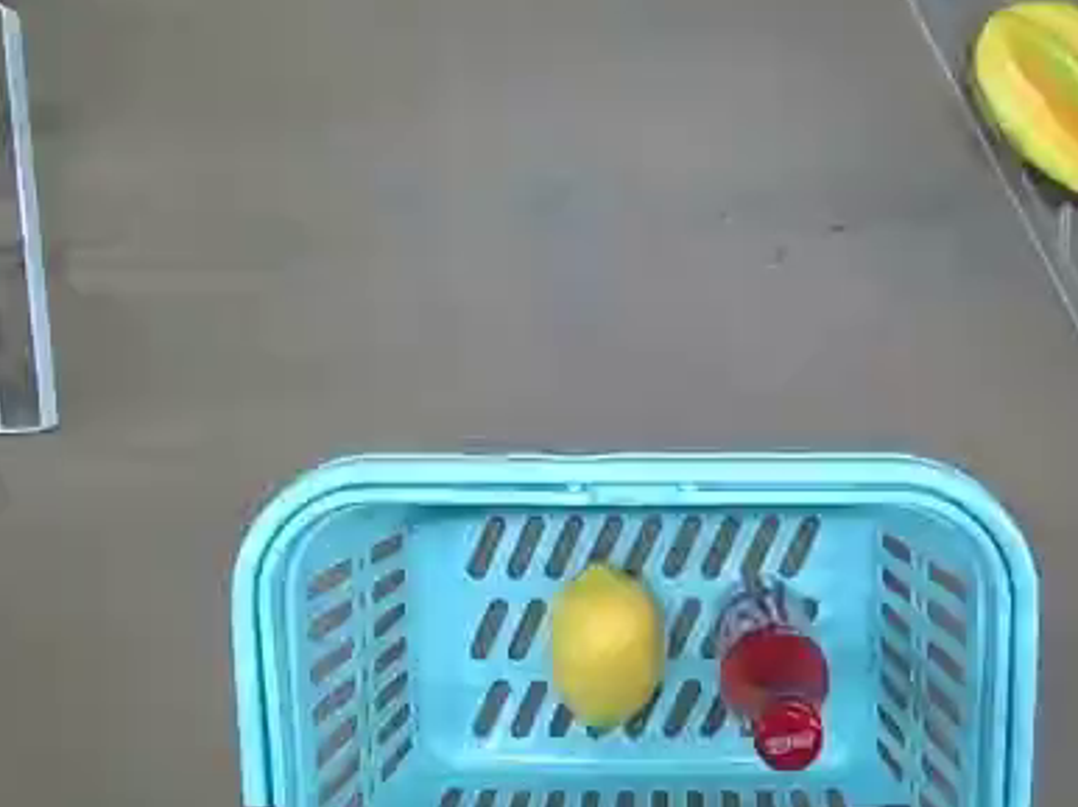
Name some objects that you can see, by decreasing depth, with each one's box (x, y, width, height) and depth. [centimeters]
1. yellow lemon: [550, 564, 115, 165], 55.4 cm
2. red soda can: [715, 581, 114, 190], 46.8 cm

